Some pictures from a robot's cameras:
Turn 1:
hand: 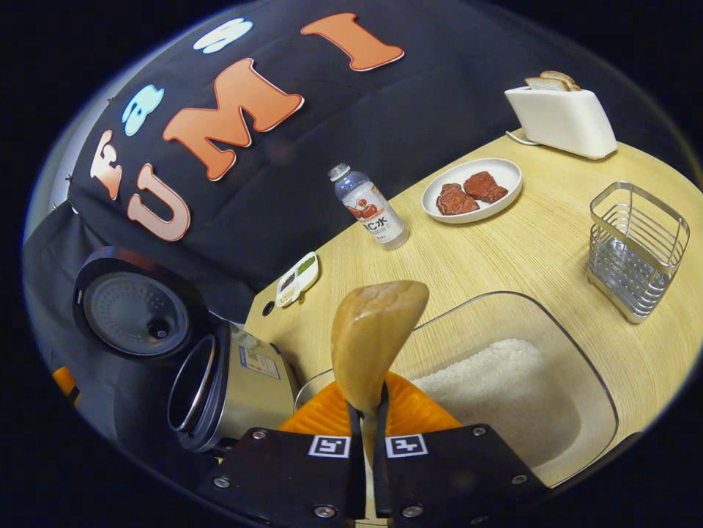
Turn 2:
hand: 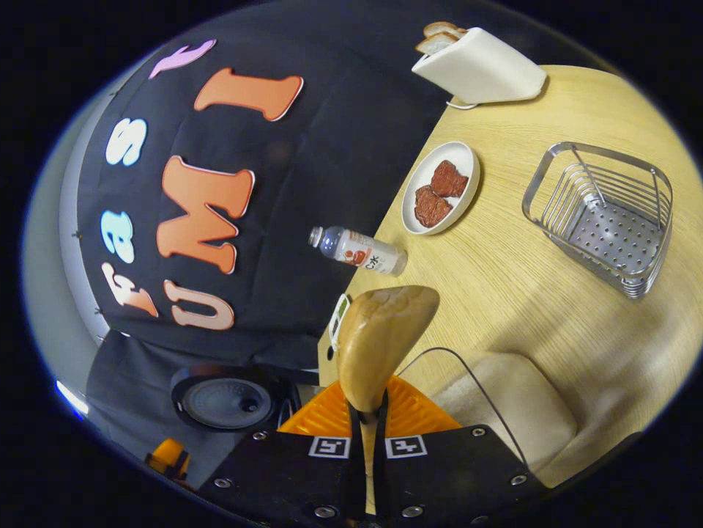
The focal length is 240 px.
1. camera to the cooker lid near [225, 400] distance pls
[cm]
33.0 cm.
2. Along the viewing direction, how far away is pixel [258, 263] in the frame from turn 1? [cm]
I'd say 79.4 cm.
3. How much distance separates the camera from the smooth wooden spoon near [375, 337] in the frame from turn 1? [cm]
Looks like 8.0 cm.
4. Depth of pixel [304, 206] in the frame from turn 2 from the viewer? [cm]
Somewhere near 62.8 cm.
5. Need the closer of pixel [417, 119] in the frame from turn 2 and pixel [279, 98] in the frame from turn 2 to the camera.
Pixel [279, 98] in the frame from turn 2 is nearer.
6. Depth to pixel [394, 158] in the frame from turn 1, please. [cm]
About 56.8 cm.
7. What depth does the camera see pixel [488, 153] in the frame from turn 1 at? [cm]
About 46.8 cm.
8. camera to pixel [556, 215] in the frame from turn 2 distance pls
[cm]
Approximately 17.4 cm.
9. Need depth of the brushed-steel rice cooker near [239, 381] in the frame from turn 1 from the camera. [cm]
Depth: 20.5 cm.
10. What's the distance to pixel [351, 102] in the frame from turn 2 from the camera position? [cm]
It's about 46.7 cm away.
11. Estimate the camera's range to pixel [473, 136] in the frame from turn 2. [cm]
34.5 cm, roughly.
